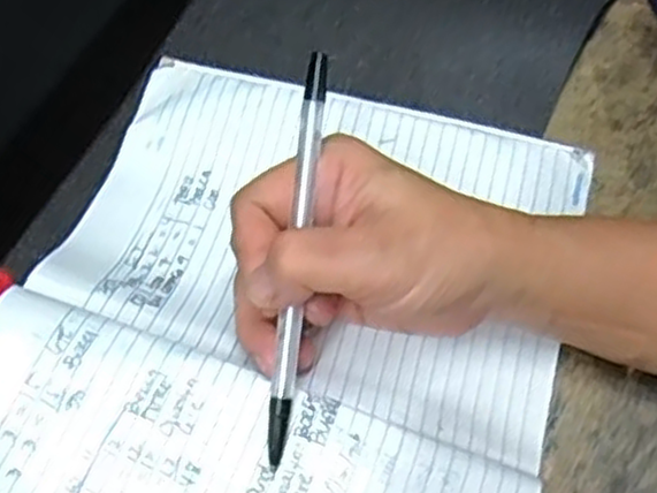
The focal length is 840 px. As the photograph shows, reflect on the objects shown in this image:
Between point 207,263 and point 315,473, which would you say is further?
point 207,263

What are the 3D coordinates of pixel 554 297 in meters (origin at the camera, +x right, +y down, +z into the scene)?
(0.078, 0.018, 0.290)

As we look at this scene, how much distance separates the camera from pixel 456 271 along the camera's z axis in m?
0.272

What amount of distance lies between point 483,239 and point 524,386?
7.1 cm

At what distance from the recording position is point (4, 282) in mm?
302

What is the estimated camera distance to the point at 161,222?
0.350 metres

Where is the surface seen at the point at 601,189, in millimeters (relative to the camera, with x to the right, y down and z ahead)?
(116, -24, 354)

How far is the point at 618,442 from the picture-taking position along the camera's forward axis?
1.023ft

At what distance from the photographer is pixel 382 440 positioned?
292 mm

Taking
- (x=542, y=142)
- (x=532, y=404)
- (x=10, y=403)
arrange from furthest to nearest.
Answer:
(x=542, y=142) > (x=532, y=404) > (x=10, y=403)

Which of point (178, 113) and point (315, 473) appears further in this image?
point (178, 113)

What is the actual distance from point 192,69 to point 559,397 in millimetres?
213

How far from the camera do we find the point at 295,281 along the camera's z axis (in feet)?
0.854

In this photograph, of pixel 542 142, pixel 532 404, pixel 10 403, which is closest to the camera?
pixel 10 403

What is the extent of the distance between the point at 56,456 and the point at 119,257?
0.089m

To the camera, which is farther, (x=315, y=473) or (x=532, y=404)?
(x=532, y=404)

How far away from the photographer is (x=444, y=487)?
28.7cm

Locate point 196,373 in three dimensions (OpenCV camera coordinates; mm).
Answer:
(-45, 44, 290)

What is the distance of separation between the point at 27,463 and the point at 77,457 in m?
0.015

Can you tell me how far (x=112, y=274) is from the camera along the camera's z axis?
0.323 metres

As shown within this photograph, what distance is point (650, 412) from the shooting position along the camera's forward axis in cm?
31.6

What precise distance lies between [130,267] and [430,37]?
16.2 cm

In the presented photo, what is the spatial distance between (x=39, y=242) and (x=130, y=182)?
0.153 ft
